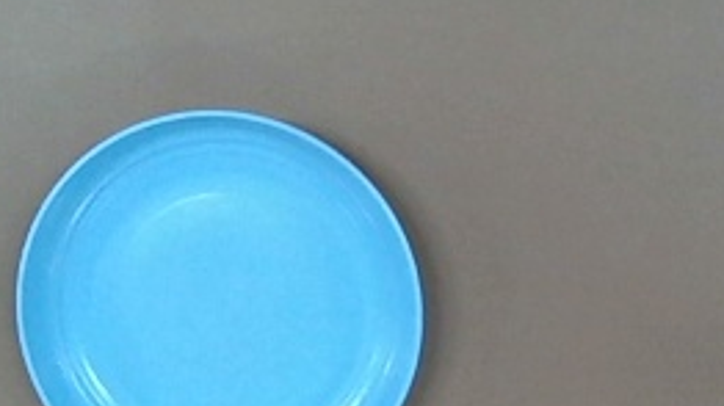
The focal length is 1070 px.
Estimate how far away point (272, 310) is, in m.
0.541
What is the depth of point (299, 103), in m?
0.525
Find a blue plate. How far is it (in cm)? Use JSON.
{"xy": [222, 307], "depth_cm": 54.2}
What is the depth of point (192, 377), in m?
0.549
